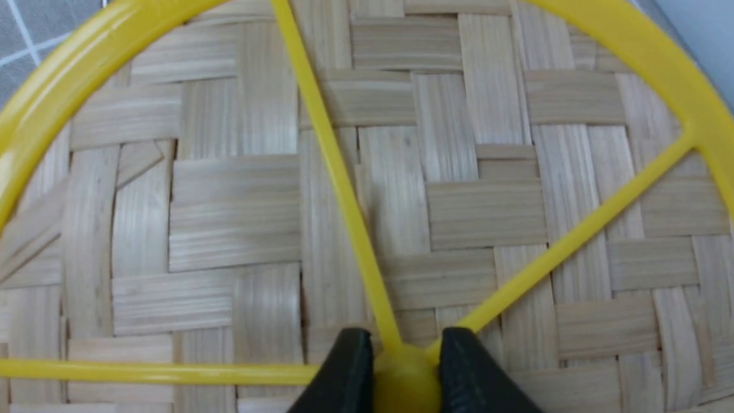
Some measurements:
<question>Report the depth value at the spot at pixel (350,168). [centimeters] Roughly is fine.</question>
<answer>14 centimeters</answer>
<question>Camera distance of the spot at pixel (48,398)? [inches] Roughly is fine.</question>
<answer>5 inches</answer>
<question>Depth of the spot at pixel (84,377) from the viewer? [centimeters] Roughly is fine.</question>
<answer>13 centimeters</answer>
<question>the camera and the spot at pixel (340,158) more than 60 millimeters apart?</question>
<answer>Yes</answer>
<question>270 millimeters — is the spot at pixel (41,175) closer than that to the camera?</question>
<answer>Yes</answer>
